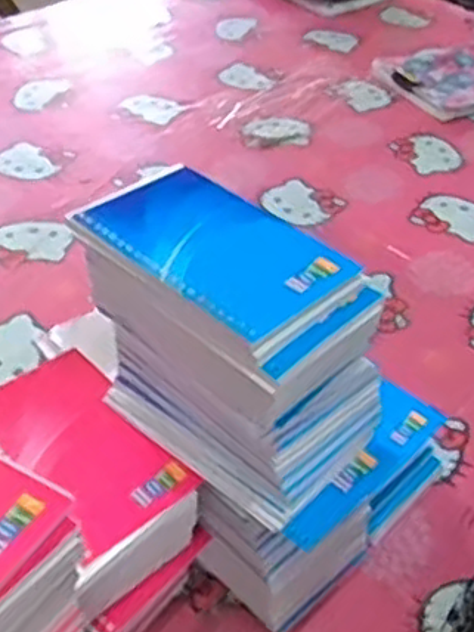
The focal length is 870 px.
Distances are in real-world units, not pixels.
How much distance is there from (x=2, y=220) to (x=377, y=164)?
39.1 cm

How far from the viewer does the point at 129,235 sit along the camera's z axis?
0.437 metres

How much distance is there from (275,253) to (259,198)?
45.7 centimetres

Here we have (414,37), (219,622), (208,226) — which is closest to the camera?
(208,226)

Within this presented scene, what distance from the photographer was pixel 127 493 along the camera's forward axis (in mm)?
469

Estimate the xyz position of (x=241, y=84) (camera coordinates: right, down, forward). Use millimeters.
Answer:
(5, -293, 1085)

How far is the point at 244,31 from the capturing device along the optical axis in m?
1.192

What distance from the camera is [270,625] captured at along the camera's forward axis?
0.537m

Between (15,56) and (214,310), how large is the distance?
2.706ft

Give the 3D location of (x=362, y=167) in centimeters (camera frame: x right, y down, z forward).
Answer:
(13.5, -16.0, 92.3)

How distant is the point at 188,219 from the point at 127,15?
88.9 cm

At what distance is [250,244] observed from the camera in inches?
17.22

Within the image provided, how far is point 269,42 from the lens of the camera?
115.0 cm

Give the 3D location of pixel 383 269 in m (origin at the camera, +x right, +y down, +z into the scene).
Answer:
(0.133, -0.042, 0.786)

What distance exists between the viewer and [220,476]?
46.9cm

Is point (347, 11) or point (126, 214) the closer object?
point (126, 214)

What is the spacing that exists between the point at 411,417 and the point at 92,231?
25.7cm

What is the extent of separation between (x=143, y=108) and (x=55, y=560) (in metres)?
0.715

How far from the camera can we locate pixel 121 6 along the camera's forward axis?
1.263 metres

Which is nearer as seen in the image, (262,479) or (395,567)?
(262,479)

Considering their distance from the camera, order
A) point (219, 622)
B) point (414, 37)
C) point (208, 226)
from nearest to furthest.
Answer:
point (208, 226) → point (219, 622) → point (414, 37)

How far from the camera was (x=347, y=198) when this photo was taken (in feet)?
2.906
